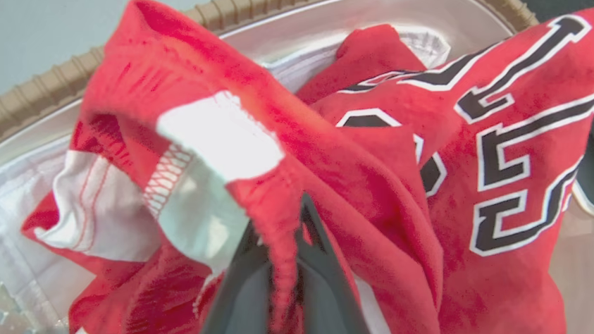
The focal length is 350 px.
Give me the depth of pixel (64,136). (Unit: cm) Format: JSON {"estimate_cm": 11.5}
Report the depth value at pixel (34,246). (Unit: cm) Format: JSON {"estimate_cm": 12.2}
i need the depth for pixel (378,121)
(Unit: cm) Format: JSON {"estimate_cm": 14.5}
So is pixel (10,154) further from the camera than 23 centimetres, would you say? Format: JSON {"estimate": false}
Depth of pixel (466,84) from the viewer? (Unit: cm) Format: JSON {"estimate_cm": 13.9}
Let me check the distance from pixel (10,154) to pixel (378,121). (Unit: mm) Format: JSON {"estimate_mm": 134}
